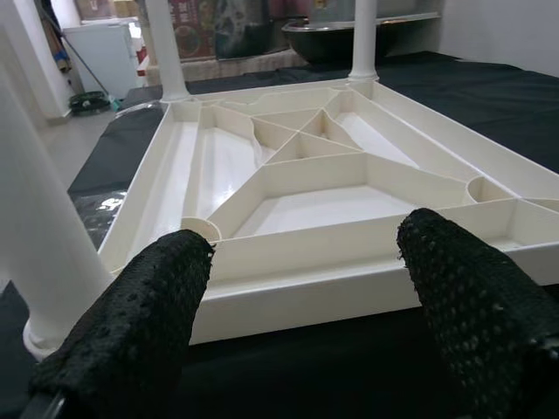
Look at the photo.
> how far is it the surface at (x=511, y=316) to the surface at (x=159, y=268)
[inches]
About 2.6 in.
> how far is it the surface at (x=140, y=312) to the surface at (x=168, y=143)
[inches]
About 16.2 in.
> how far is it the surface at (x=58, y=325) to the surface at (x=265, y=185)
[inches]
About 7.2 in.
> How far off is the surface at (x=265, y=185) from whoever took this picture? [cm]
30.6 cm, roughly.
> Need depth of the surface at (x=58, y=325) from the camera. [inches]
Estimated at 6.6 in.
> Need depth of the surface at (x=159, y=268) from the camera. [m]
Looks like 0.075 m.
